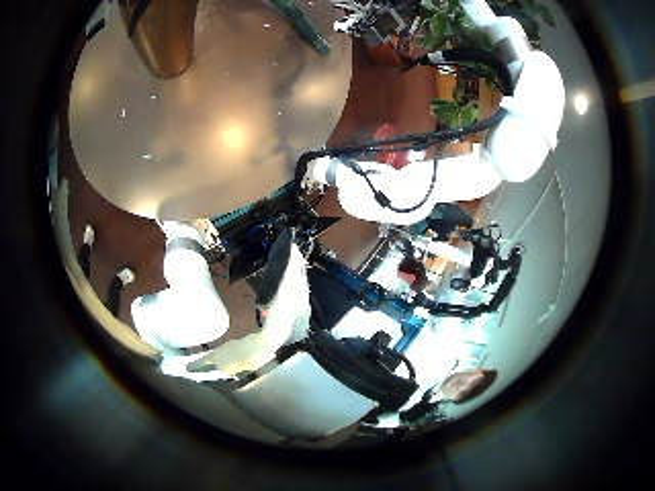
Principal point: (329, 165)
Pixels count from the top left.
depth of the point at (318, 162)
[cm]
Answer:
48.7 cm
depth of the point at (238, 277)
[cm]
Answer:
27.9 cm
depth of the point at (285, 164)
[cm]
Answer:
41.6 cm
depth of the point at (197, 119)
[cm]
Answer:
24.4 cm
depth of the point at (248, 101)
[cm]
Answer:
31.2 cm
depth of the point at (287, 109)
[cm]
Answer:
38.7 cm
